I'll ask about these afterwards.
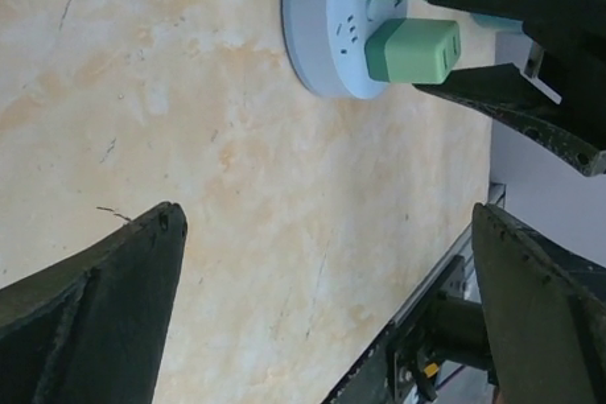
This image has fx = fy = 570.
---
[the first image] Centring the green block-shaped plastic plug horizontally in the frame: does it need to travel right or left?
Left
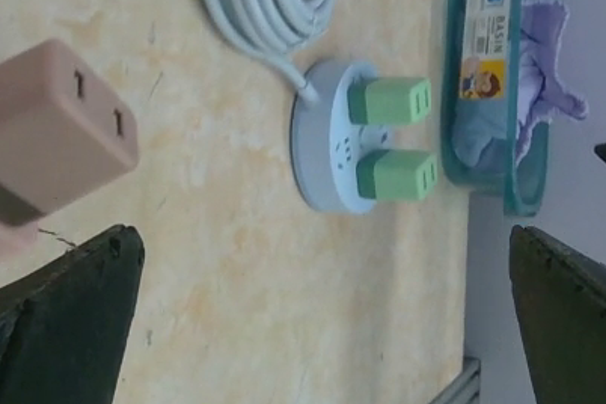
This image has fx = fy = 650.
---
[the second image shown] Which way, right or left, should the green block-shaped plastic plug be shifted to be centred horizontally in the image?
Left
